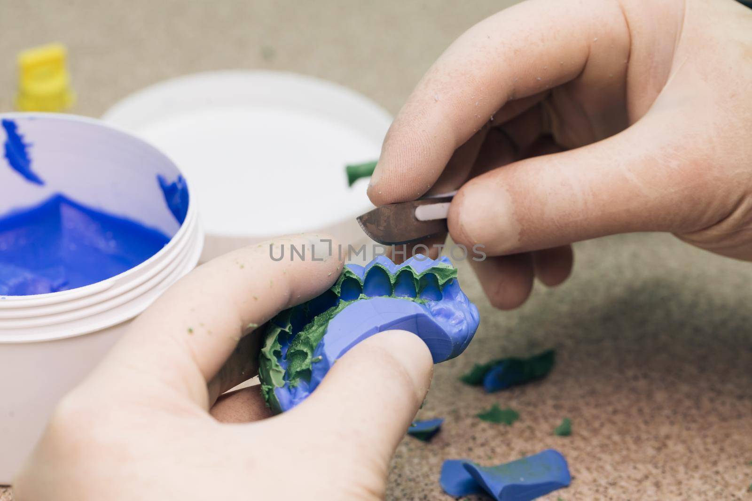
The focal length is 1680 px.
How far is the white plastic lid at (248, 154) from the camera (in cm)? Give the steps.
Endpoints: (104, 114), (389, 125)
Real size ≈ 10.0 cm
Size in pixels = sqrt((389 - 104)^2 + (125 - 114)^2) = 285 px
Depth = focal length * real size / size in pixels = 1680 * 10.0 / 285 = 58.9 cm
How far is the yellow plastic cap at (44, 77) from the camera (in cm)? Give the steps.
Endpoints: (46, 44), (46, 112)
Real size ≈ 2.5 cm
Size in pixels = 112 - 44 = 68 px
Depth = focal length * real size / size in pixels = 1680 * 2.5 / 68 = 61.8 cm
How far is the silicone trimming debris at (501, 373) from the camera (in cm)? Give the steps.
Endpoints: (461, 381), (555, 358)
Real size ≈ 2.9 cm
Size in pixels = sqrt((555 - 461)^2 + (381 - 358)^2) = 97 px
Depth = focal length * real size / size in pixels = 1680 * 2.9 / 97 = 50.2 cm
